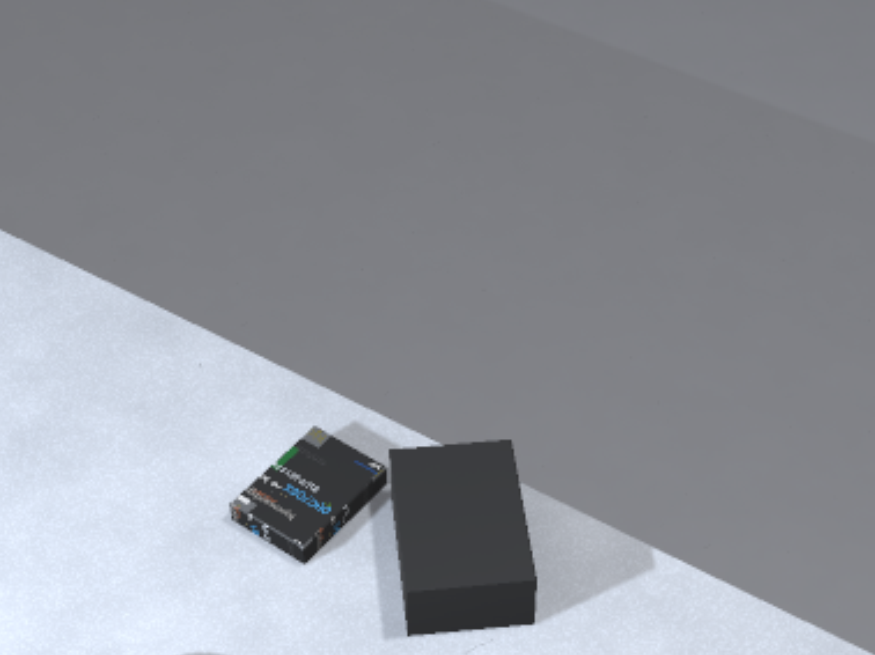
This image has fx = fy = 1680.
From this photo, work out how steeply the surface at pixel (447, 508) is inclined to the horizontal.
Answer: About 0 deg
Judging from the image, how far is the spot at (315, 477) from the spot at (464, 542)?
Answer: About 91 millimetres
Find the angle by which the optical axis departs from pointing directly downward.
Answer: About 46 deg
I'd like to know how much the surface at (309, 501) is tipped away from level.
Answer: About 0 deg
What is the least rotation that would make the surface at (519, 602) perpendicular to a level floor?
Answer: About 0 deg
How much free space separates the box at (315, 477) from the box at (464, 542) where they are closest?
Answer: About 6 millimetres
